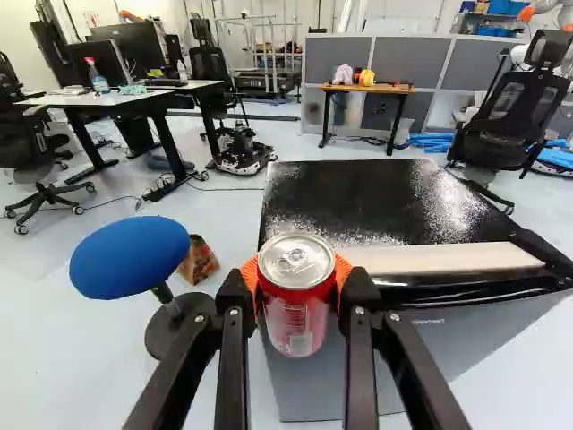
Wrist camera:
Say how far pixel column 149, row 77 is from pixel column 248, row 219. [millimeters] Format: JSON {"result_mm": 1526}
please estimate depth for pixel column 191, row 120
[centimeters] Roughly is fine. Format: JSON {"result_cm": 401}
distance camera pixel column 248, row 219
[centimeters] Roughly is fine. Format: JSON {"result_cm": 168}
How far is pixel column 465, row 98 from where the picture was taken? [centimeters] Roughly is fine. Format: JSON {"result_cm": 256}
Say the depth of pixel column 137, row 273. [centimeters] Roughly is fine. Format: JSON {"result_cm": 56}
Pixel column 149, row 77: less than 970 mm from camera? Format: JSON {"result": false}
